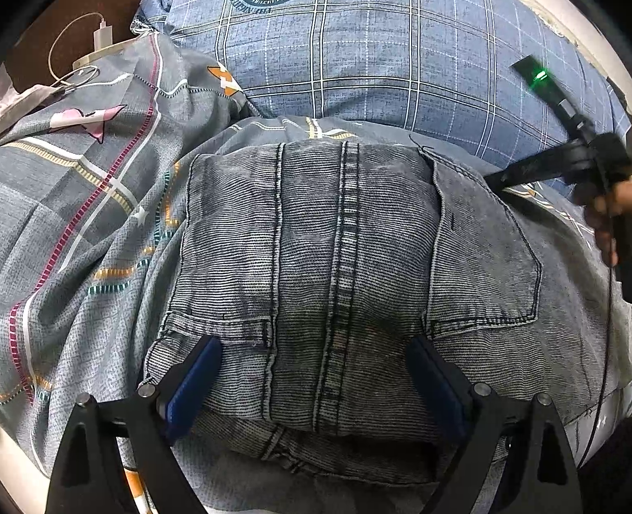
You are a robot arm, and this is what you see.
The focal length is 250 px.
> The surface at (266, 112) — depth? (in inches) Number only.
15.0
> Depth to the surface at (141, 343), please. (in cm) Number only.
10.4
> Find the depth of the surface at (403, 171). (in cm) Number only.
12.9
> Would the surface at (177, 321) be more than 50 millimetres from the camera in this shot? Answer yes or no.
Yes.
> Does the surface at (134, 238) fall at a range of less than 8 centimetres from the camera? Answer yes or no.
No.
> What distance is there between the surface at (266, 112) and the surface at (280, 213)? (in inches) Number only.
14.0
